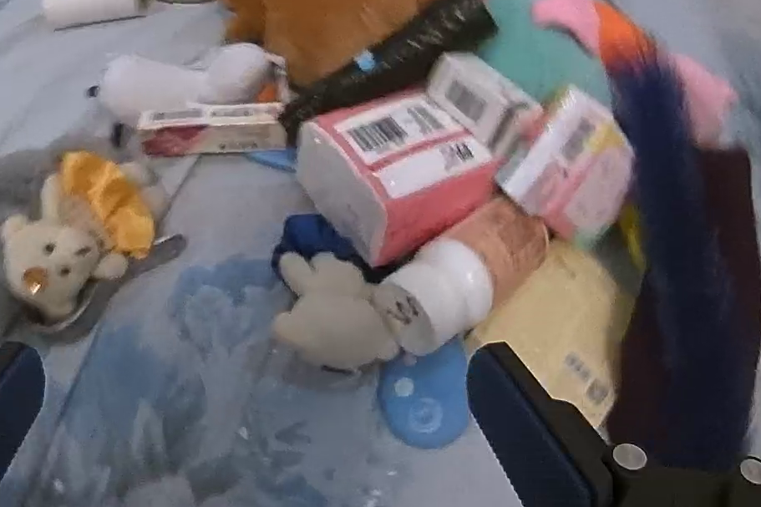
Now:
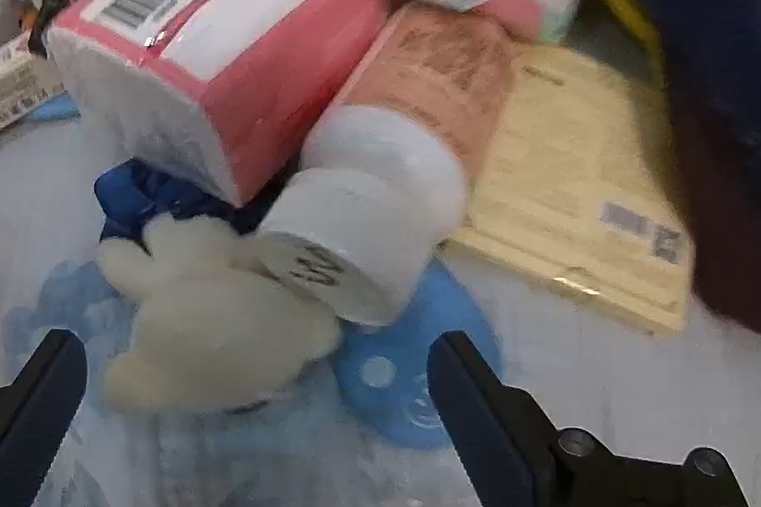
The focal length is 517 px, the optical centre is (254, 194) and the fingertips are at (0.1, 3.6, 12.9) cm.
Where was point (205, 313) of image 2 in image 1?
[340, 308]
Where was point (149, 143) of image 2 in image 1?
[337, 211]
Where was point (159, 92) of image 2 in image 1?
[365, 191]
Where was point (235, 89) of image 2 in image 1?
[402, 208]
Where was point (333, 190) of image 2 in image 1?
[429, 277]
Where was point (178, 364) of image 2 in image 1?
[317, 331]
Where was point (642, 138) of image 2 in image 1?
[610, 326]
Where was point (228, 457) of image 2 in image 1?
[296, 403]
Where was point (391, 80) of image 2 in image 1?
[476, 234]
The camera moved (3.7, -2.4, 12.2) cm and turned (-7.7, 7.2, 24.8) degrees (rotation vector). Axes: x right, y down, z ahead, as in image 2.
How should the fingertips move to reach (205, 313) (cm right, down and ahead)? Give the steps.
Match in image 1: (340, 308)
Lens distortion: small
Without the rotation = (340, 308) rotated by (7.7, -7.2, -24.8) degrees = (299, 206)
Parallax in y = 206 − 313 = -107 px
Pixels from centre = 206 − 194 = 12 px
Depth = (focal length × move down − pixels from centre × move ahead) / parallax = (517 × (-2.4) − 12 × 12.2) / (-107) = (-1240.8 − 146.4) / (-107) = -1387.2 / (-107) = 13.0 cm
Right of the camera = (x − centre x) × depth / focal length = (205 − 254) × 13.0 / 517 = -1.2 cm
Down from the camera = (y − centre y) × depth / focal length = (313 − 194) × 13.0 / 517 = 3.0 cm
From the fingertips = (right, down, depth) − fingertips = (-1.2, 3.0, 13.0) − (0.1, 3.6, 12.9) = (-1.3, -0.6, 0.1) cm
Would the fingertips close on that exact spot? yes
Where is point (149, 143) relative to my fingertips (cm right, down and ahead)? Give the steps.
Match in image 1: (337, 211)
Lens distortion: small
Without the rotation = (337, 211) rotated by (7.7, -7.2, -24.8) degrees = (258, 121)
Parallax in x = 258 − 149 = 109 px
Pixels from centre = 258 − 254 = 4 px
Depth = (focal length × move right − pixels from centre × move ahead) / parallax = (517 × 3.7 − 4 × 12.2) / 109 = (1912.9 − 48.8) / 109 = 1864.1 / 109 = 17.1 cm
Right of the camera = (x − centre x) × depth / focal length = (149 − 254) × 17.1 / 517 = -3.5 cm
Down from the camera = (y − centre y) × depth / focal length = (143 − 194) × 17.1 / 517 = -1.7 cm
From the fingertips = (right, down, depth) − fingertips = (-3.5, -1.7, 17.1) − (0.1, 3.6, 12.9) = (-3.6, -5.3, 4.2) cm
Would the fingertips close on that exact spot? no
